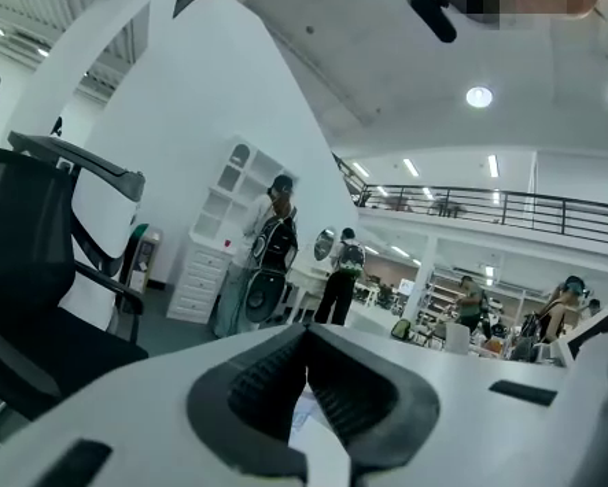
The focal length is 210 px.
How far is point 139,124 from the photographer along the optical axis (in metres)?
1.456

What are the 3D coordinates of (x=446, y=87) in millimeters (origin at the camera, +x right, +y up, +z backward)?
(3618, 3833, -3706)

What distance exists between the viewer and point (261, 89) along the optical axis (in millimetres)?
2075

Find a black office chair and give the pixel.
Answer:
(21, 286)

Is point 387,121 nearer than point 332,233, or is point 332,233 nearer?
point 332,233

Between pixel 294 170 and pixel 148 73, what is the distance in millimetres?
2026

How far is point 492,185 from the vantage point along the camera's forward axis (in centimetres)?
529.1

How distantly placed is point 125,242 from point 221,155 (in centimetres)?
149.0

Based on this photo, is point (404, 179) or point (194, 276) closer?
point (194, 276)

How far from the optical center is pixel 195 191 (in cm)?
195.7

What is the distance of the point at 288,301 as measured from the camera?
2672 mm

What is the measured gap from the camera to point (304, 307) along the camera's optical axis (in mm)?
2896

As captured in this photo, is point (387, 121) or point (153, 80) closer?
point (153, 80)

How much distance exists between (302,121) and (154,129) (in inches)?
72.18

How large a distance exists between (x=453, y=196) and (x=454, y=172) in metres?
1.909

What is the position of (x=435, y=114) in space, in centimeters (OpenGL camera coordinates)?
(372.7, 354.0, -455.6)

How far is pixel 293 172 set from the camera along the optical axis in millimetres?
2426

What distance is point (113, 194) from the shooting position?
65.2cm
